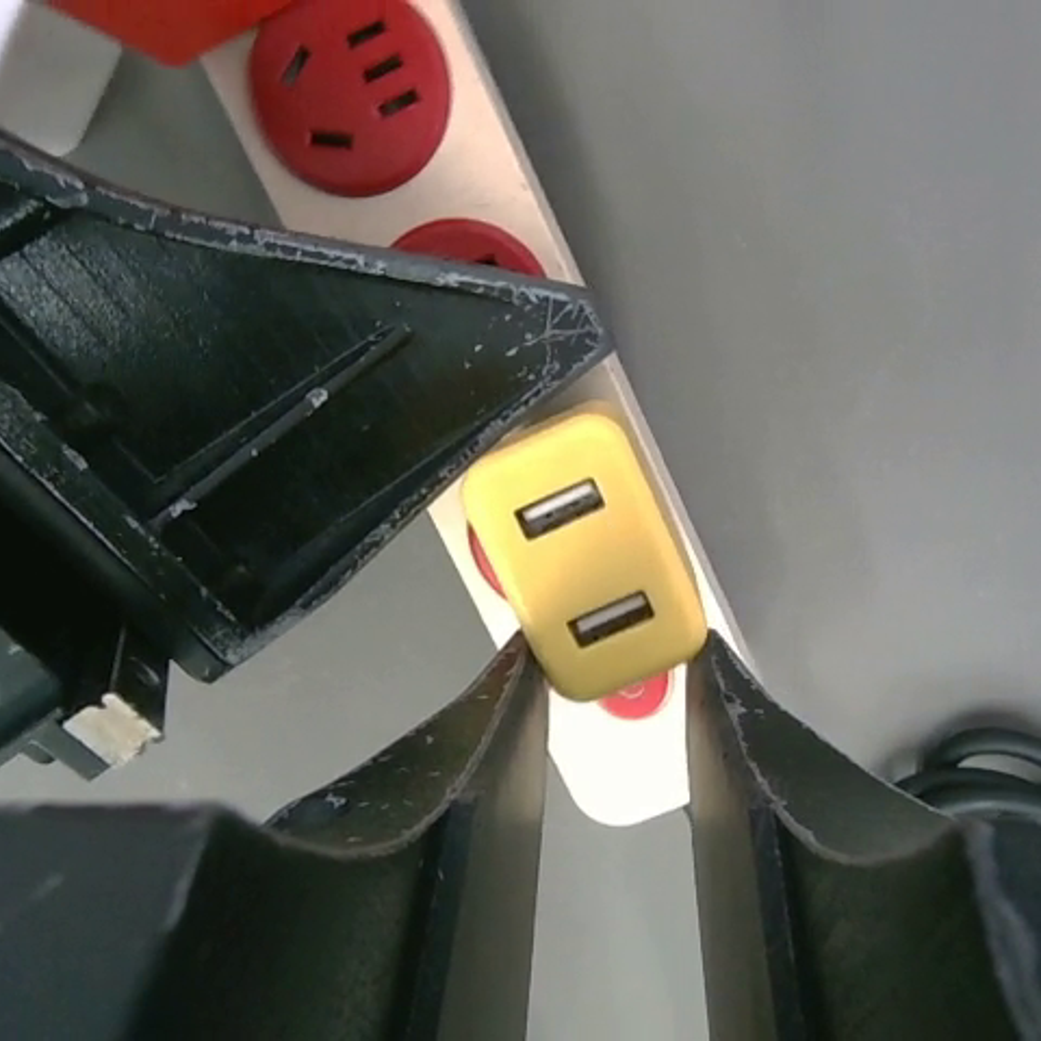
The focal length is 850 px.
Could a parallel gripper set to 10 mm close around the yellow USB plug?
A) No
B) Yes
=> A
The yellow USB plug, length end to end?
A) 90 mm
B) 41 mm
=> B
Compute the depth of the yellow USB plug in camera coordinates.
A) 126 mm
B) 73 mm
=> A
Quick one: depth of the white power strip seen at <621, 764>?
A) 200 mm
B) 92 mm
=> A
